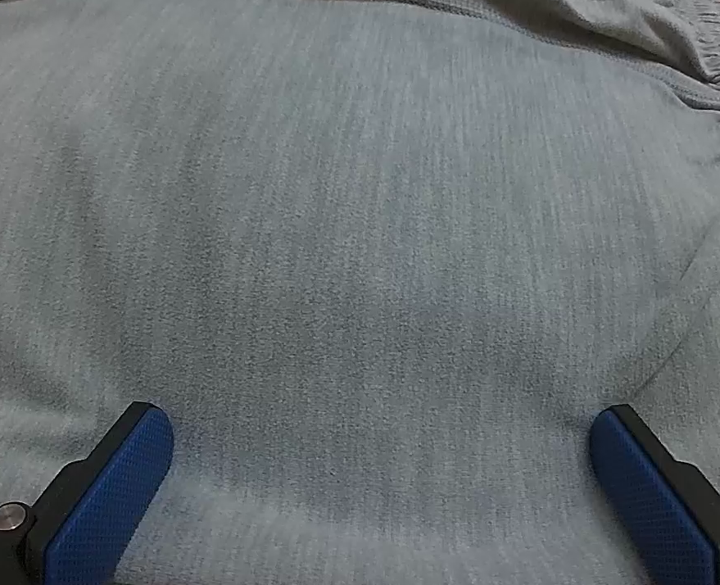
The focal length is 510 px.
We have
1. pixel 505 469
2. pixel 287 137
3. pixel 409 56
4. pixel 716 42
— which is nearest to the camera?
pixel 505 469

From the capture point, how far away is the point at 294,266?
4.06 inches

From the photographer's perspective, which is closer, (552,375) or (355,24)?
(552,375)

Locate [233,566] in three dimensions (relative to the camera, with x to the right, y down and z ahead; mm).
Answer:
(-24, 51, 82)

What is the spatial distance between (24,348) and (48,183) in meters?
0.042

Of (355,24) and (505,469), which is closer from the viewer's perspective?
(505,469)

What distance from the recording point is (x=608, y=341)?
104 millimetres

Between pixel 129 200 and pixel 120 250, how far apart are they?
0.012 metres

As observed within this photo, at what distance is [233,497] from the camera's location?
9.3cm

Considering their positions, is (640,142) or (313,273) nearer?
(313,273)

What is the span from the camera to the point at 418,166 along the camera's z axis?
117 mm

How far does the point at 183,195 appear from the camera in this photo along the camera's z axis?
107 millimetres

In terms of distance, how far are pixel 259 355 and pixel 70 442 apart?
1.83 inches

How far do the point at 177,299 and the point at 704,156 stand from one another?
16.4 cm

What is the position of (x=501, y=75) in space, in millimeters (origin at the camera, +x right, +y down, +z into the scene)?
(43, -66, 139)

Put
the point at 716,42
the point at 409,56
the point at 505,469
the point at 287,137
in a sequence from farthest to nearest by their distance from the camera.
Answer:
1. the point at 716,42
2. the point at 409,56
3. the point at 287,137
4. the point at 505,469

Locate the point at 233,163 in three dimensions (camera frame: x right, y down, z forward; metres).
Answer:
(-0.029, -0.029, 0.111)

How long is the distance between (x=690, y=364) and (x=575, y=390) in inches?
1.29

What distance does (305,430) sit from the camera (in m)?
0.095

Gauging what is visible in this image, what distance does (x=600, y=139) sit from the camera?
13.1 centimetres

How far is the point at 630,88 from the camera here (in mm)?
149

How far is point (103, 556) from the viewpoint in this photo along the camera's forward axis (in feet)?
0.235

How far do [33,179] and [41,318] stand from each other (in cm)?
3.7
